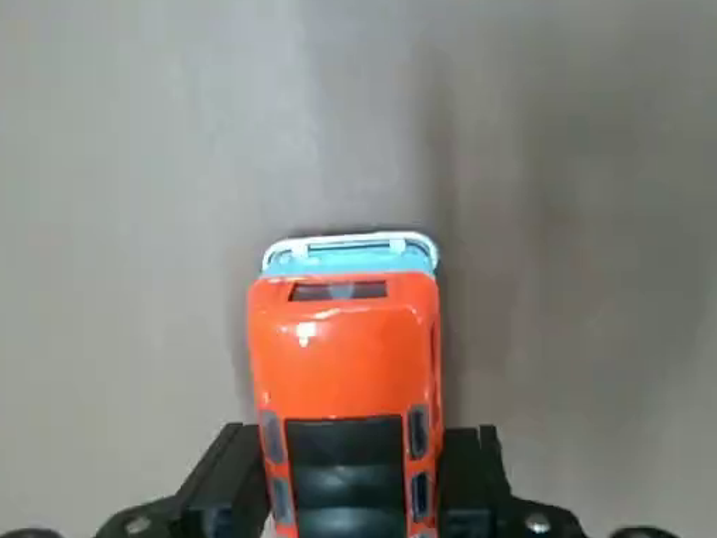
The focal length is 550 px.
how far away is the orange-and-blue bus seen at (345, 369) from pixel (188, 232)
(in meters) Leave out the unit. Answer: 0.081
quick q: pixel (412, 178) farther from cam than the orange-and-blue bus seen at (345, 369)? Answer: Yes.
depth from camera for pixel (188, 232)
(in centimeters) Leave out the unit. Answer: 17.5
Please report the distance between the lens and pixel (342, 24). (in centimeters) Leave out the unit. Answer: 15.3
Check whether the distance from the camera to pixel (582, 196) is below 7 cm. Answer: No.
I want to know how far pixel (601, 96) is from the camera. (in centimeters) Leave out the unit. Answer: 14.9
